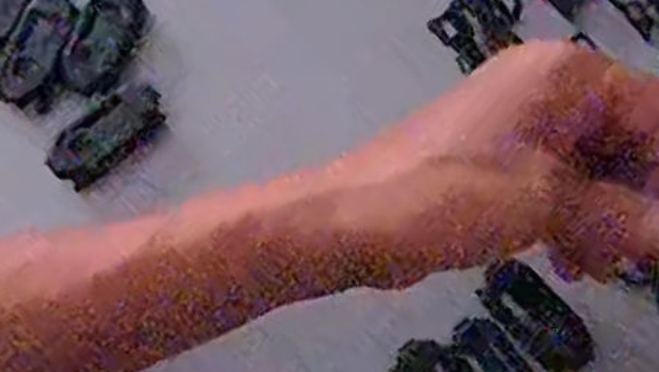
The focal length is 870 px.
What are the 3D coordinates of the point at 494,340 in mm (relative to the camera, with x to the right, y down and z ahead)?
(63, 59, 328)

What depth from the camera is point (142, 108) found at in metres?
0.359

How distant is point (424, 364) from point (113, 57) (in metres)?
0.177

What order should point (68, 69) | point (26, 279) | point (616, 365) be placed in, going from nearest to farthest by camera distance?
point (26, 279) → point (616, 365) → point (68, 69)

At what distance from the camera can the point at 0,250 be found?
277 millimetres

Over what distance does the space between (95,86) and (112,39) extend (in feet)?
0.071

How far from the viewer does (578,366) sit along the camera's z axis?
1.074ft

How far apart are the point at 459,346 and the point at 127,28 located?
0.189 m

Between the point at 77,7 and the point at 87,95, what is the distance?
4.0 centimetres

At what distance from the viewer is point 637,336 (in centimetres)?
32.2

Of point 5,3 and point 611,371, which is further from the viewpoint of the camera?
point 5,3

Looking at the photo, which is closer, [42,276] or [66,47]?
[42,276]

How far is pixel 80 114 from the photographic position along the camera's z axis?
14.05 inches

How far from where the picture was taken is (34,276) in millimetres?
265

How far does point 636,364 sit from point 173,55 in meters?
0.222

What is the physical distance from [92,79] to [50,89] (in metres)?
0.017

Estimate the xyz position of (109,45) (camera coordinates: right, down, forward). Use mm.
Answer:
(-91, -58, 367)

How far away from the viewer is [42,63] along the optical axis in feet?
1.192

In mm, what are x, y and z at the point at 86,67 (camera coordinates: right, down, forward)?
(-99, -48, 364)

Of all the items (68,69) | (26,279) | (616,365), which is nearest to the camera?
(26,279)

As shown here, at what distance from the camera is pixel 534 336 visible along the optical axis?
33.1cm

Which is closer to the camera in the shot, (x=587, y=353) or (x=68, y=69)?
(x=587, y=353)

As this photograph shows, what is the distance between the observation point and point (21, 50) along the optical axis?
0.365 metres
